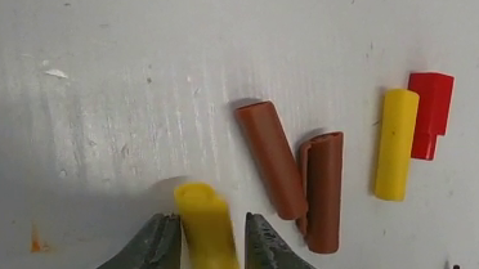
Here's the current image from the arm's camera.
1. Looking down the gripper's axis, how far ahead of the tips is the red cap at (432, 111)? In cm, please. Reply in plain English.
The approach-axis offset between the TCP and the red cap at (432, 111) is 5.6 cm.
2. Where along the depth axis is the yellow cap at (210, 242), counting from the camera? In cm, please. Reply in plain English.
By my estimate, the yellow cap at (210, 242) is 14.9 cm from the camera.
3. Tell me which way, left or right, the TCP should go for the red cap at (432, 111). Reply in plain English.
In the photo, the red cap at (432, 111) is found to the right of the gripper.
